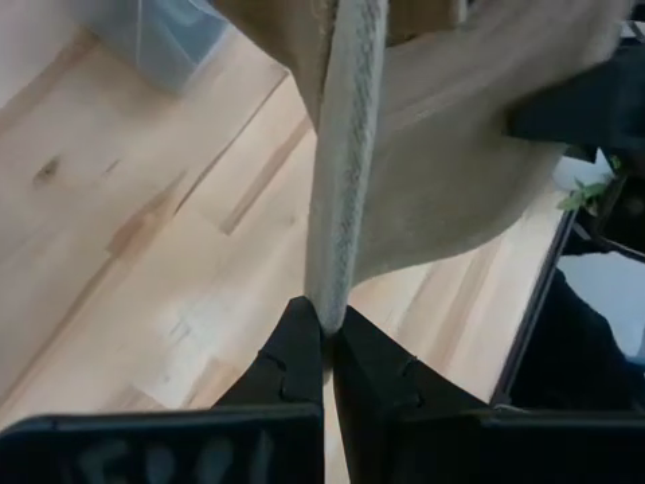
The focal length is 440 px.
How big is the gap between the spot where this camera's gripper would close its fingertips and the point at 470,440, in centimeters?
7.0

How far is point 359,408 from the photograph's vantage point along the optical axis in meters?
0.075

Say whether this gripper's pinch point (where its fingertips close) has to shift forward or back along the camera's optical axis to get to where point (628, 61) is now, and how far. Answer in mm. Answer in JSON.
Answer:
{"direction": "forward", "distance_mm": 52}

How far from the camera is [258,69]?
0.369 m

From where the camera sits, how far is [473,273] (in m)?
0.467

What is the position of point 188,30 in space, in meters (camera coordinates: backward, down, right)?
(-0.260, -0.130, -0.082)

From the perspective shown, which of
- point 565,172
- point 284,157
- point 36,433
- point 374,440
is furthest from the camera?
point 565,172

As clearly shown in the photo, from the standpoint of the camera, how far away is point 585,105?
0.165 metres

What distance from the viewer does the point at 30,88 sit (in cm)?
27.8

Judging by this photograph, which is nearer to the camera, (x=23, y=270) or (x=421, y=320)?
(x=23, y=270)

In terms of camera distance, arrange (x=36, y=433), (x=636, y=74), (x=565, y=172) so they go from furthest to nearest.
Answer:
(x=565, y=172) → (x=636, y=74) → (x=36, y=433)

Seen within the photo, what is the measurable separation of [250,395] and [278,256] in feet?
0.972

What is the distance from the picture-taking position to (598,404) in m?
0.722

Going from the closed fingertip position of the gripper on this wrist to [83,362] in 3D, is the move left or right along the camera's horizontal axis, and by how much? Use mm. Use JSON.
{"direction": "left", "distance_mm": 160}

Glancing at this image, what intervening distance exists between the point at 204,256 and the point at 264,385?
0.896 ft

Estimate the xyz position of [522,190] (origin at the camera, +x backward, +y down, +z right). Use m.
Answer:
(-0.184, -0.021, 0.081)

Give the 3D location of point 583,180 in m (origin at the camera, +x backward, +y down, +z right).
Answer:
(-0.548, -0.074, 0.314)

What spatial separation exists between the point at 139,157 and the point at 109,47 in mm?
84

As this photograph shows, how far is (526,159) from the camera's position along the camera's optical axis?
0.589 feet

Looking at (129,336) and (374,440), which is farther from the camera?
(129,336)

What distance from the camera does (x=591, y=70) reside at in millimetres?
163

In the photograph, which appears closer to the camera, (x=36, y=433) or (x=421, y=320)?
(x=36, y=433)

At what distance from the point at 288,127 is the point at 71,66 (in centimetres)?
17.0

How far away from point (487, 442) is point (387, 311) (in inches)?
14.68

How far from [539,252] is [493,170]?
0.399m

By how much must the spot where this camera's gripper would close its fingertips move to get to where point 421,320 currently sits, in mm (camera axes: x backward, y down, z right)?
(-315, 55, 92)

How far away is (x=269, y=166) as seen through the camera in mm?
362
